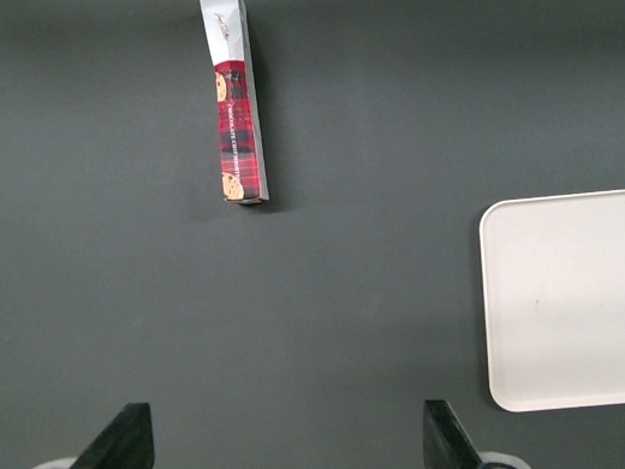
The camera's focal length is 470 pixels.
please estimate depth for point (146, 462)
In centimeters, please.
14.2 centimeters

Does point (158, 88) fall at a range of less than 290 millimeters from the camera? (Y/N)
N

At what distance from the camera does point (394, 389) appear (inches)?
22.7 inches

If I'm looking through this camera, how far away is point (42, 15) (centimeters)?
57.4 centimeters

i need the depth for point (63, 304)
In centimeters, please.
58.8 centimeters

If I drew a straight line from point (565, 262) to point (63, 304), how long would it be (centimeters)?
62.8 centimeters

